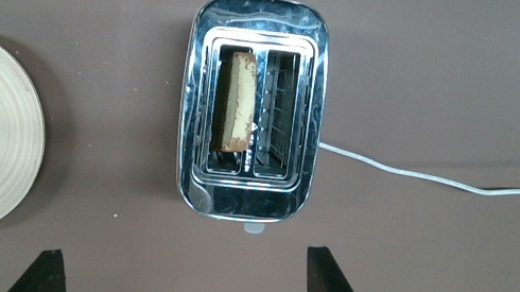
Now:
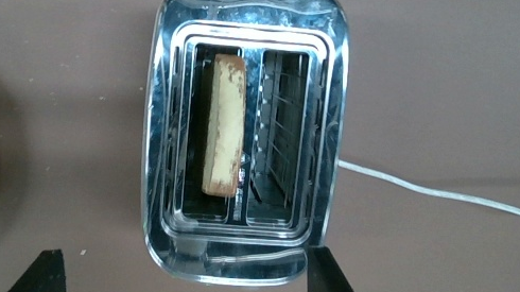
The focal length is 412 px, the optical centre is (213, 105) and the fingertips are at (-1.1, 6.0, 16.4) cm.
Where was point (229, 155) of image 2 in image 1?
[245, 119]
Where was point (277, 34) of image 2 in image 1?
[278, 38]
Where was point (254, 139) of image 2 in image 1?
[259, 117]
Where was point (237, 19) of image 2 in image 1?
[250, 27]
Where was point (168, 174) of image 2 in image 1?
[197, 138]
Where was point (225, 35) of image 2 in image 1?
[241, 38]
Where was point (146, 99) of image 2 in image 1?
[183, 82]
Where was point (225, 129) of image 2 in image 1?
[242, 100]
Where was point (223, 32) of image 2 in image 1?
[240, 36]
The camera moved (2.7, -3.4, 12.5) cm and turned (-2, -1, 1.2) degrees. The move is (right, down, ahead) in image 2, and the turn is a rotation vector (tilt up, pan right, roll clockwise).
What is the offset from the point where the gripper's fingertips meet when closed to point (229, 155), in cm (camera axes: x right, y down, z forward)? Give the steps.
In image 1: (245, 119)
Lens distortion: small
Without the rotation = (245, 119) rotated by (2, 1, -1.2) degrees = (252, 104)
Disparity in y = 104 - 155 = -51 px
Pixels from centre = 104 - 105 = -1 px
Depth = (focal length · move down - pixels from centre · move ahead) / disparity = (412 · (-3.4) - (-1) · 12.5) / (-51) = (-1400.8 - (-12.5)) / (-51) = -1388.3 / (-51) = 27.2 cm
Right of the camera = (x - centre x) · depth / focal length = (229 - 213) · 27.2 / 412 = 1.1 cm
Down from the camera = (y - centre y) · depth / focal length = (155 - 105) · 27.2 / 412 = 3.3 cm
Offset = (right, down, depth) - fingertips = (1.1, 3.3, 27.2) - (-1.1, 6.0, 16.4) = (2.2, -2.7, 10.8) cm
Between the fingers? no
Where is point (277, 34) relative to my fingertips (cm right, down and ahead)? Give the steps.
In image 1: (278, 38)
Lens distortion: small, but the parallax is too slight for a reliable depth
Depth by eye ≈ 30.8 cm
Right of the camera = (x - centre x) · depth / focal length = (277 - 213) · 30.8 / 412 = 4.8 cm
Down from the camera = (y - centre y) · depth / focal length = (34 - 105) · 30.8 / 412 = -5.3 cm
Offset = (right, down, depth) - fingertips = (4.8, -5.3, 30.8) - (-1.1, 6.0, 16.4) = (5.9, -11.3, 14.4) cm
Between the fingers? no
